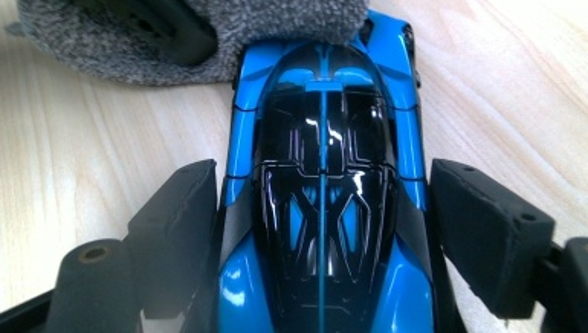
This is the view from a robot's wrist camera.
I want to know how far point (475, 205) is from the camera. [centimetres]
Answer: 7.2 cm
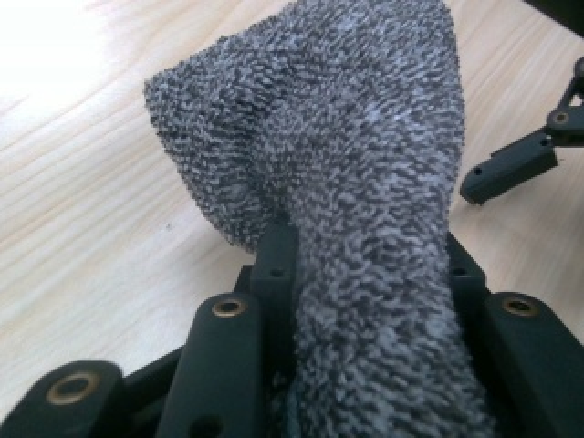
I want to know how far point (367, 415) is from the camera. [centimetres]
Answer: 5.7 cm
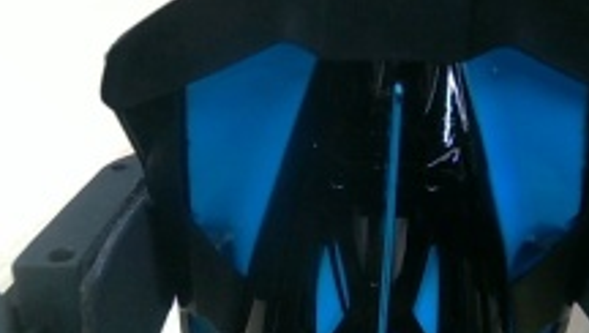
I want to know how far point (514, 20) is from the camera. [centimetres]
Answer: 6.5 cm
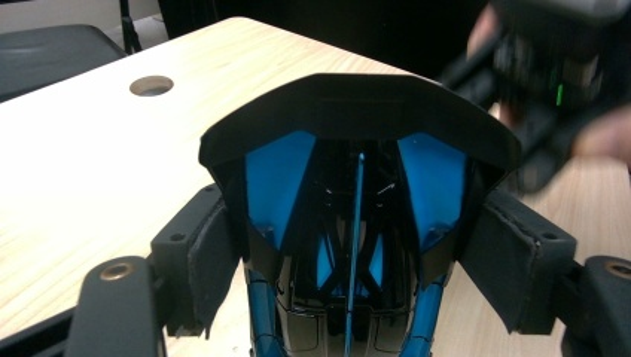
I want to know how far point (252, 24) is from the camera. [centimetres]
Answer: 53.5 cm
